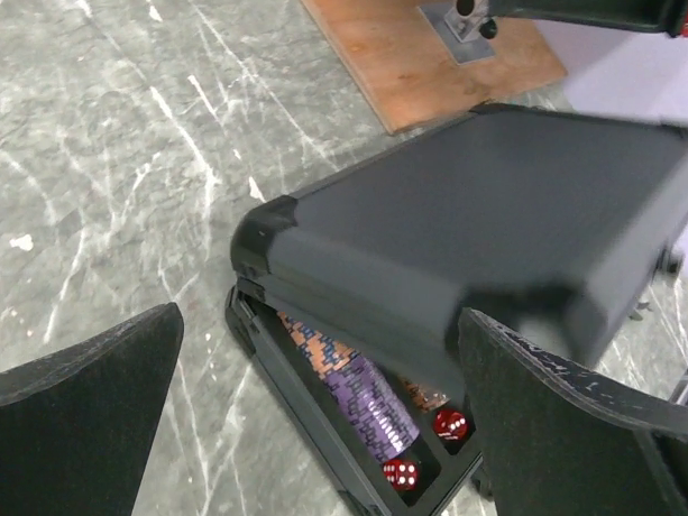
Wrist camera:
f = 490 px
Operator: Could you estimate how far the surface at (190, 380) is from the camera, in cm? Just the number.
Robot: 33.2
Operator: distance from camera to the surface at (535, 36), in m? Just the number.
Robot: 0.788
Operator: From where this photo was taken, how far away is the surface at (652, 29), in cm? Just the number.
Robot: 22.8
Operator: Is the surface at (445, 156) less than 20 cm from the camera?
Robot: Nope.
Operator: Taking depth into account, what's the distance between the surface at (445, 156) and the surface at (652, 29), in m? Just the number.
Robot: 0.175
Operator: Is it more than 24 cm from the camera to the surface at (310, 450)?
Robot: Yep.
